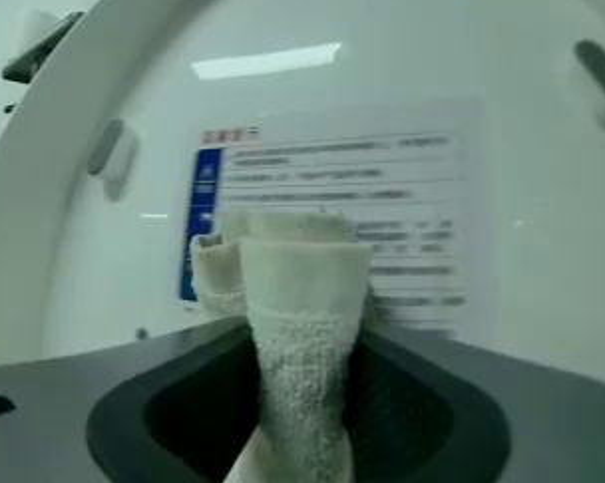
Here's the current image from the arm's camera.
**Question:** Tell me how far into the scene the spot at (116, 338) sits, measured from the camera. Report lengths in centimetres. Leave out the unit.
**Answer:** 15.8

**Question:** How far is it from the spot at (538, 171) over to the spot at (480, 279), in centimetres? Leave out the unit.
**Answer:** 5.1

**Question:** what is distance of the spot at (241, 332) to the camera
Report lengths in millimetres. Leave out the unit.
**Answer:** 97

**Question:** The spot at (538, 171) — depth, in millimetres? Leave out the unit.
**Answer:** 106

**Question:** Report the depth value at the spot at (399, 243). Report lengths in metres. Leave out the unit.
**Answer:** 0.122

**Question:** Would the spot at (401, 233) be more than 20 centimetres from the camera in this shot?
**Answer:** no

